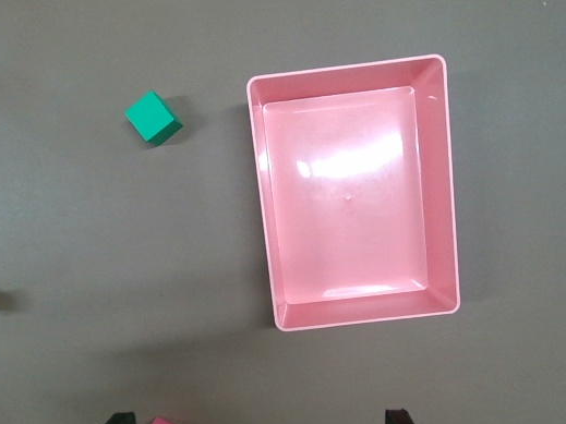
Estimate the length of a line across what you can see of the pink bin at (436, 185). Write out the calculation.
True size ≈ 32.6 cm
Opposite edges: (344, 67), (375, 321)
Apparent size = sqrt((375 - 344)^2 + (321 - 67)^2) = 256 px
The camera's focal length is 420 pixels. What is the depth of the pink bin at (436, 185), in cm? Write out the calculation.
Depth = focal length * true size / apparent size = 420 * 32.6 / 256 = 53.5 cm
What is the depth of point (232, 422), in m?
0.686
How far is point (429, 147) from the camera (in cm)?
57.6
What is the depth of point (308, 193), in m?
0.622
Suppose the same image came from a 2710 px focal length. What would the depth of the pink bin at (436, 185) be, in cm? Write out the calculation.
Depth = focal length * true size / apparent size = 2710 * 32.6 / 256 = 345.1 cm
